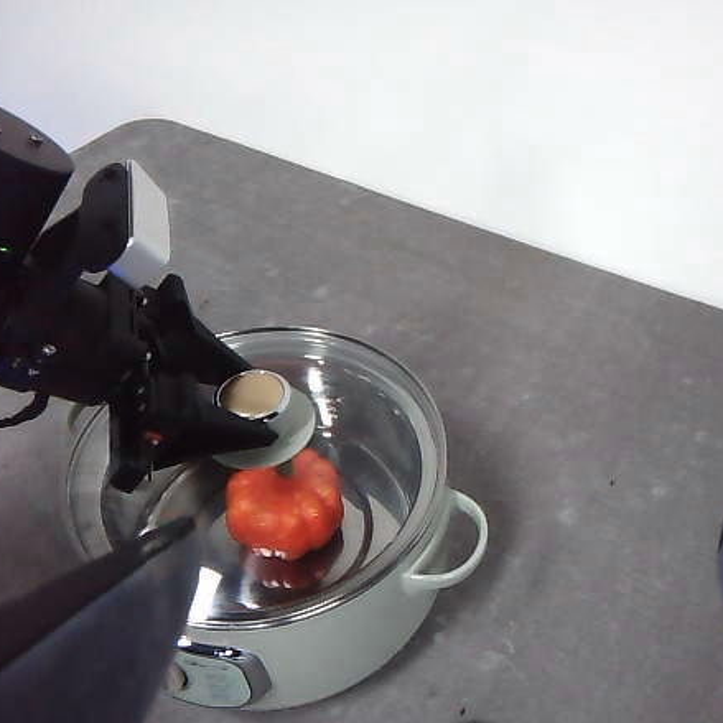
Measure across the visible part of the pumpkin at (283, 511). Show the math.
Physical size ~ 7.8 cm
Opposite edges: (229, 530), (341, 492)
Apparent size = sqrt((341 - 229)**2 + (530 - 492)**2) = 118 px
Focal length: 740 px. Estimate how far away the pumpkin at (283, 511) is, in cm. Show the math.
Distance from the camera = focal length * physical size / apparent size = 740 * 7.8 / 118 = 48.9 cm
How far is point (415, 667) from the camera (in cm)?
53.3
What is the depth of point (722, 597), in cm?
58.8
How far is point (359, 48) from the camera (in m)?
0.832
